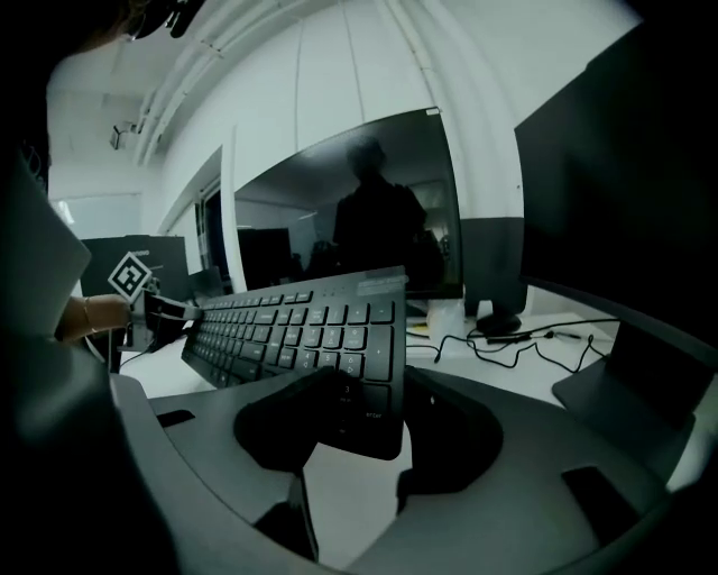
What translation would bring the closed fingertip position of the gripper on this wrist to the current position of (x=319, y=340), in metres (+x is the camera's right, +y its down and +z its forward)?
(-0.025, -0.016, 0.002)

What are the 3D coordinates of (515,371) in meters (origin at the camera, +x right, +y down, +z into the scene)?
(0.240, 0.137, 0.204)

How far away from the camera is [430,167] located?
9.94 inches

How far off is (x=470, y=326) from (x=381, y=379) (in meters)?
0.370

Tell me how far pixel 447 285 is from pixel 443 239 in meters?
0.082

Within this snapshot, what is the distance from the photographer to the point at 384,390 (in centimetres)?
9.0

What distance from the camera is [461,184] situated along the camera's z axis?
415 mm

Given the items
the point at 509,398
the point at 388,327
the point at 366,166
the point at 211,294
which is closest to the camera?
the point at 509,398

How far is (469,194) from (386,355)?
53.0 cm

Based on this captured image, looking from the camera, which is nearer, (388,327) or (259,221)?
(388,327)

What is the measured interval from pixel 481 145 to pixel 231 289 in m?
1.288

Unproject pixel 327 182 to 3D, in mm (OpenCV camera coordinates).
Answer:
(-84, -221, 324)

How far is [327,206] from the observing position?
33.6 centimetres

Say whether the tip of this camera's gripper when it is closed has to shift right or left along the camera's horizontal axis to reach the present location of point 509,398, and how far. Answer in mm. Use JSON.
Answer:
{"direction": "right", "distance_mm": 62}

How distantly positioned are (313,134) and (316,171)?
430 millimetres

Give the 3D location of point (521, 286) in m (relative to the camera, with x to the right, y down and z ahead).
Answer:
(0.370, 0.002, 0.324)

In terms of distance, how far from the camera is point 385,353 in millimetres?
98

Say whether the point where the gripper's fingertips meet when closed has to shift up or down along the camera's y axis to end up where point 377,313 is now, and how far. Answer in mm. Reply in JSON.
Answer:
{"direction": "up", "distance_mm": 35}

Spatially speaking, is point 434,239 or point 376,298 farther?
point 434,239

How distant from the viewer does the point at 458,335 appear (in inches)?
11.61

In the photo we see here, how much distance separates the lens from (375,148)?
274mm

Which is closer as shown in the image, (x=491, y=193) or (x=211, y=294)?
(x=491, y=193)

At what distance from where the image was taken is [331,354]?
103mm

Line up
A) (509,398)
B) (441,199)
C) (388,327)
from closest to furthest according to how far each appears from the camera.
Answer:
1. (509,398)
2. (388,327)
3. (441,199)

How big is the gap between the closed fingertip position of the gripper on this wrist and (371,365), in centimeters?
1.5

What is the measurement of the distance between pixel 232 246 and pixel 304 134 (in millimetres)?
662

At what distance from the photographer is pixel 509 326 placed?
304 mm
